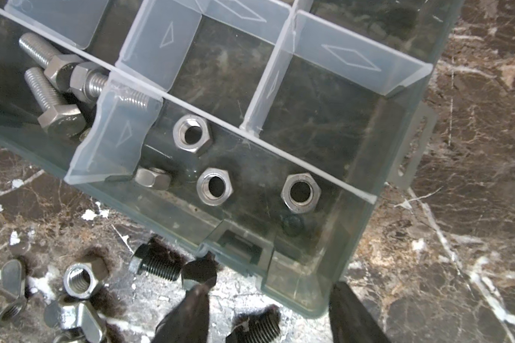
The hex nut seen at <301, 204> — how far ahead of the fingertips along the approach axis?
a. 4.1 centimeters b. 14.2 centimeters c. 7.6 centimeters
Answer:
c
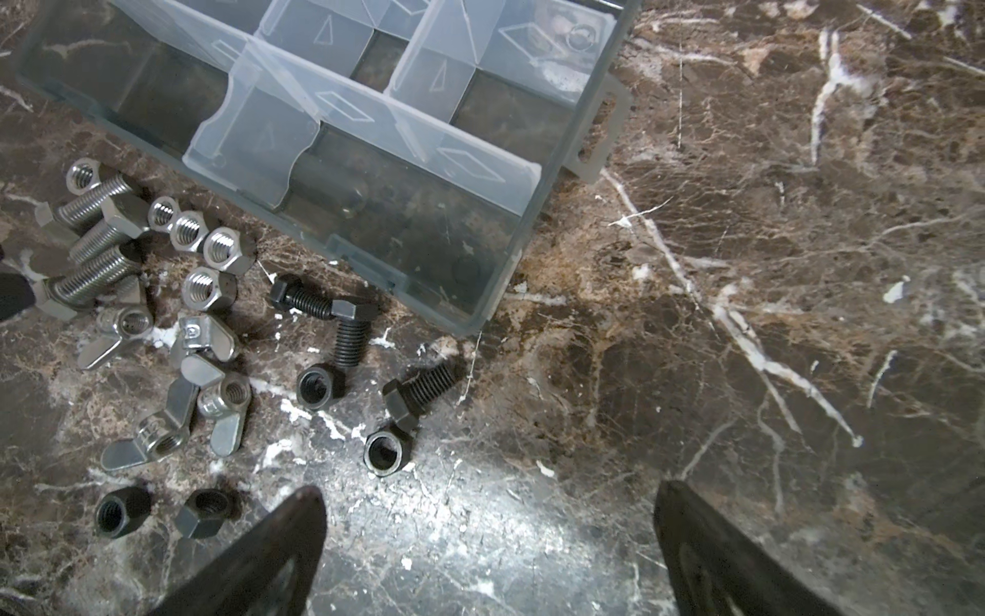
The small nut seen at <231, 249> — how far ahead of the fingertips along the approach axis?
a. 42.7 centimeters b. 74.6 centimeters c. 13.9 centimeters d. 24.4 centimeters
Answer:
c
